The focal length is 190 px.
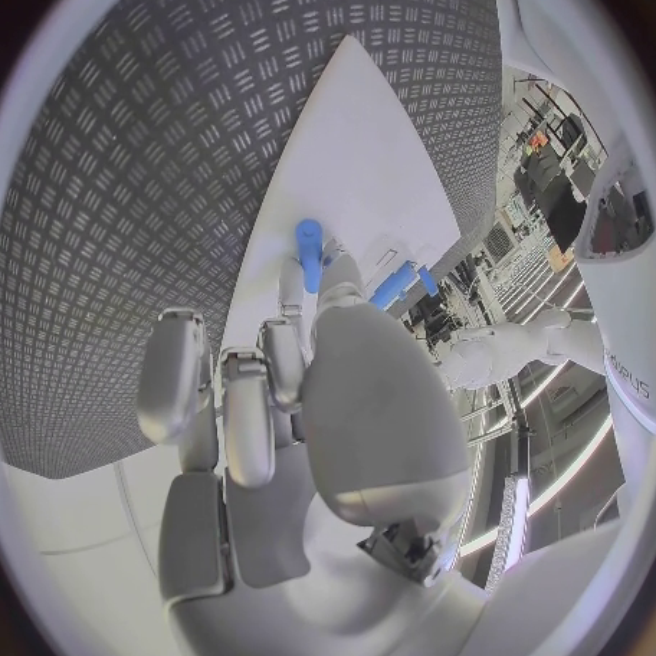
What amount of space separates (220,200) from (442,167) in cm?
16.9

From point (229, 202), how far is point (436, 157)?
149 mm

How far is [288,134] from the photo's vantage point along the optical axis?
0.219ft

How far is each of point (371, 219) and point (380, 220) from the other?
0.012 meters

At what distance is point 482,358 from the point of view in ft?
1.077

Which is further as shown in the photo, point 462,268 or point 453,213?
point 462,268

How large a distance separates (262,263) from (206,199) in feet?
0.164

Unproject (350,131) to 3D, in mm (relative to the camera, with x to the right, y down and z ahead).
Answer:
(11, -76, 75)

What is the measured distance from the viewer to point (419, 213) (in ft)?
0.543

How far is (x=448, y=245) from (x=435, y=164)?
0.758ft

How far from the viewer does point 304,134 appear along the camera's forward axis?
0.067m

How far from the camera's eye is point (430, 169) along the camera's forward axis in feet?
0.402

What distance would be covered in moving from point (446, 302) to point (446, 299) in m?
0.023

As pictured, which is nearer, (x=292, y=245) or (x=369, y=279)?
(x=292, y=245)

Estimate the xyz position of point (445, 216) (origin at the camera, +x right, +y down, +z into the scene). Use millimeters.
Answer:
(150, -113, 206)

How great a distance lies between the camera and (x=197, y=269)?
92 mm

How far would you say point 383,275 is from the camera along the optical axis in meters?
0.216

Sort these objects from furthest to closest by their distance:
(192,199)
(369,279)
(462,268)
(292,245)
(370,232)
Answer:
(462,268), (369,279), (370,232), (292,245), (192,199)

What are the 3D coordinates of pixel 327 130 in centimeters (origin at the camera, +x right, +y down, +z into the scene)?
(0.0, -7.1, 7.0)

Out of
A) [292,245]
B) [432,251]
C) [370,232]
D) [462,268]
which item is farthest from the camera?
[462,268]

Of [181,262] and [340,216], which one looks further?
[340,216]

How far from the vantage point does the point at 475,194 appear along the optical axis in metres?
0.204

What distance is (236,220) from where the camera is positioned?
0.086 metres
